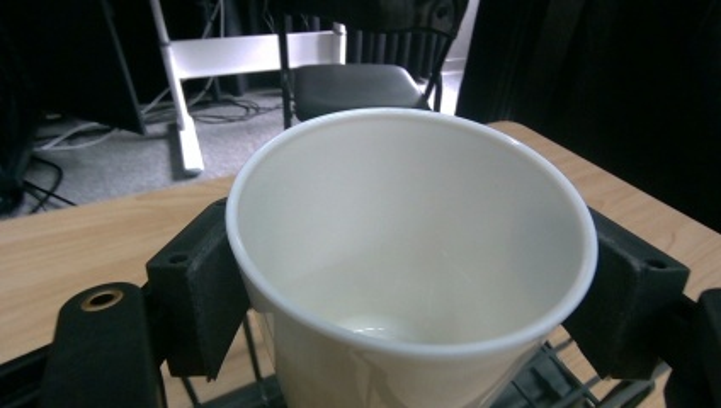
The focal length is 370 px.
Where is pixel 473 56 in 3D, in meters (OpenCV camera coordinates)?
(0.421, -0.536, 1.343)

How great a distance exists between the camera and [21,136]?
1328mm

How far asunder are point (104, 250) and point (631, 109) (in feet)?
4.48

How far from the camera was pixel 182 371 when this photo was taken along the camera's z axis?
0.240 feet

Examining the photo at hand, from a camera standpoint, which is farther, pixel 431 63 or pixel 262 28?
pixel 431 63

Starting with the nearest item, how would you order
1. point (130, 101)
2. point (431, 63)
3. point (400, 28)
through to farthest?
1. point (400, 28)
2. point (130, 101)
3. point (431, 63)

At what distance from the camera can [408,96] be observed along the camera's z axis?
1.02 metres

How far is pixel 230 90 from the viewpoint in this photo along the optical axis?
194.5 centimetres

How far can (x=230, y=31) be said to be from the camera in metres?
1.67

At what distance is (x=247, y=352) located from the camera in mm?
225

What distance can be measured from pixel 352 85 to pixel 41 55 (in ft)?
4.11

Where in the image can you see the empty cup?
(408, 255)

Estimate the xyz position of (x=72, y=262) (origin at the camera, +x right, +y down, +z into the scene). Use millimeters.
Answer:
(-216, 45, 275)

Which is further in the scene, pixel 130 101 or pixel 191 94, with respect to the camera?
pixel 191 94

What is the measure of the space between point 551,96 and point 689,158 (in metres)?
0.49

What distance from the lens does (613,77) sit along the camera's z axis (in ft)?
3.80

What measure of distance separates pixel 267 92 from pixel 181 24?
56.5 centimetres

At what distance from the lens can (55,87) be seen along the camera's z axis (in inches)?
57.37
